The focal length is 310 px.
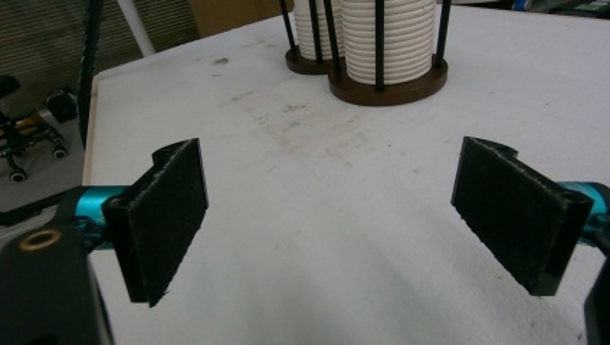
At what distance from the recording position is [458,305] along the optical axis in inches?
4.78

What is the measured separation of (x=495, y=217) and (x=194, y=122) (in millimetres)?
271

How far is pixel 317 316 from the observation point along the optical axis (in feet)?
0.42

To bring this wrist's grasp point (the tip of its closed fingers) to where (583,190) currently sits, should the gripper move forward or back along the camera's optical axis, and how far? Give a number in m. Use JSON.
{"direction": "back", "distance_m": 0.042}

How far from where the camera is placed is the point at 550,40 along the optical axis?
30.2cm

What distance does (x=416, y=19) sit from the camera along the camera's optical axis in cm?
23.6

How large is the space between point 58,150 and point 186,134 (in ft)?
6.50

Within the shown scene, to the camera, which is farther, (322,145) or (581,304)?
(322,145)

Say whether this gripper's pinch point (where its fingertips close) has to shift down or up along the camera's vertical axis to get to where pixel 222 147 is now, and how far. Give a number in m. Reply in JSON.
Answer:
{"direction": "up", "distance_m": 0.026}

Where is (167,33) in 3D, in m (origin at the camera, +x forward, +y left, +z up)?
(2.642, 1.165, 1.177)

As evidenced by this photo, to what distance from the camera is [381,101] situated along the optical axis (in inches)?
10.03

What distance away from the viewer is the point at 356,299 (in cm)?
13.1

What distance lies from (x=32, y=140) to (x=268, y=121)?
2.12 m

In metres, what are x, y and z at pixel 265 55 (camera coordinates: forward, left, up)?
(0.429, 0.054, 0.161)

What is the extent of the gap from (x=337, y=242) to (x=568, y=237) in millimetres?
102

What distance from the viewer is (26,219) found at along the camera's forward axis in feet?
4.34

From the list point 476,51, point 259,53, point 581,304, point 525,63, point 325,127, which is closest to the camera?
point 581,304

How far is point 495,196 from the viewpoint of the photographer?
0.274ft

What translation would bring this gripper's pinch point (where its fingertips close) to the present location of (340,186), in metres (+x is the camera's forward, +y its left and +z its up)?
(0.077, -0.013, -0.002)

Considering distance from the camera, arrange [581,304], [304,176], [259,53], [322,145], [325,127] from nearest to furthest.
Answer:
[581,304] < [304,176] < [322,145] < [325,127] < [259,53]

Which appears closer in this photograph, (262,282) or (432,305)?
(432,305)

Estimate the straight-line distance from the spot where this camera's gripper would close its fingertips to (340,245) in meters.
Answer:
0.05

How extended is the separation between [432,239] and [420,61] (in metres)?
0.17

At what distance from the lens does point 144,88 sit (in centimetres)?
41.1

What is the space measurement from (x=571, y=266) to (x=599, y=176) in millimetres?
66

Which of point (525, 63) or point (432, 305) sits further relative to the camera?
point (525, 63)

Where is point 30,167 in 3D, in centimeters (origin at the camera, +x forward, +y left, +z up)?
(171.5, 151.3, 2.6)
